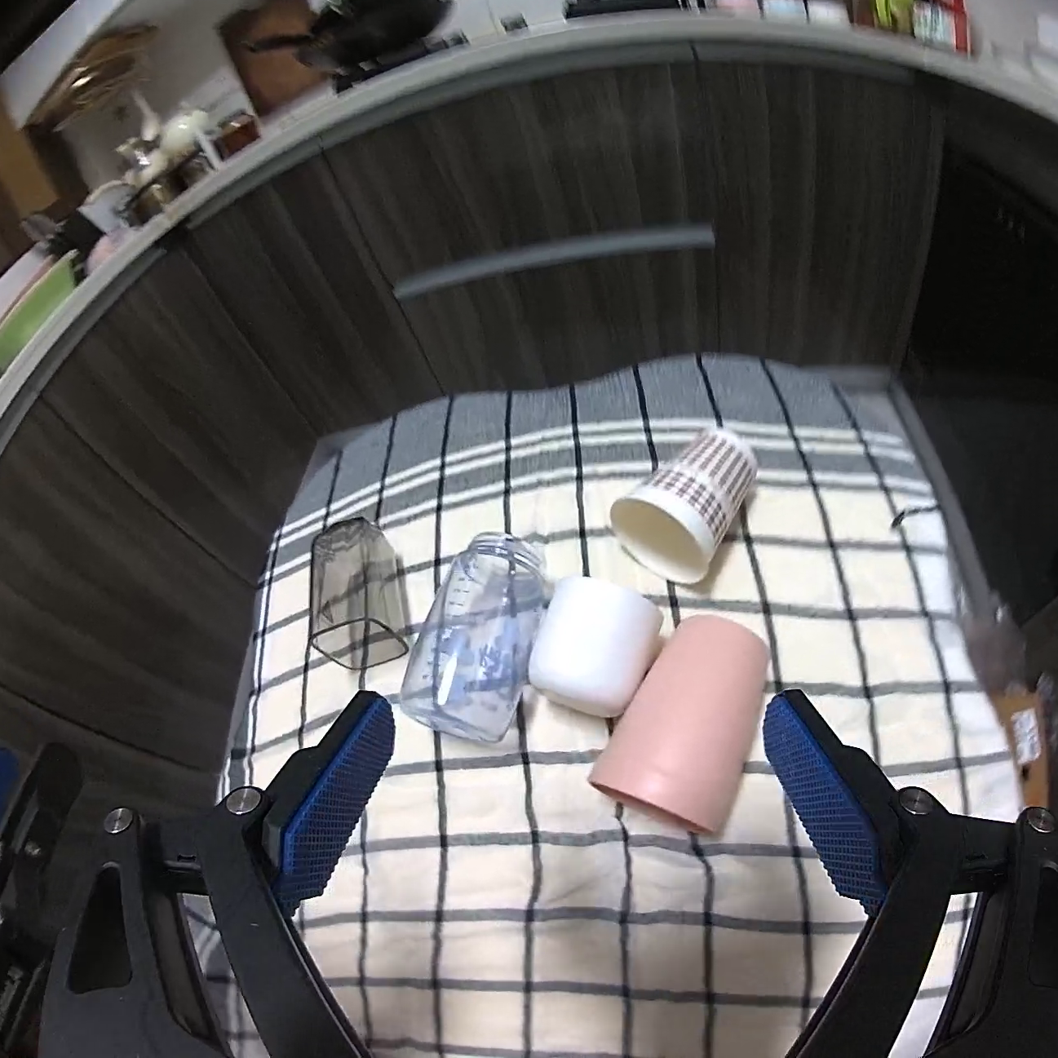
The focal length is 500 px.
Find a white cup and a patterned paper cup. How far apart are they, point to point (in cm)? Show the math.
White cup: at (592, 644), depth: about 26.7 cm
Patterned paper cup: at (687, 508), depth: about 29.2 cm
Gap across the image: about 9.4 cm
Depth gap = 29.2 - 26.7 = 2.5 cm
Straight-line distance = sqrt(gap across the image^2 + depth gap^2) = sqrt(9.4^2 + 2.5^2) = 9.7 cm
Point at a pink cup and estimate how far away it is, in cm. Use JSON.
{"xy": [683, 719], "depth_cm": 23.0}
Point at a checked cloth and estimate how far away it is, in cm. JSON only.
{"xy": [537, 878], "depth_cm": 25.7}
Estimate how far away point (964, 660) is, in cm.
26.3
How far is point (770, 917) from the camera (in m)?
0.218
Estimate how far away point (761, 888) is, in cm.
22.8
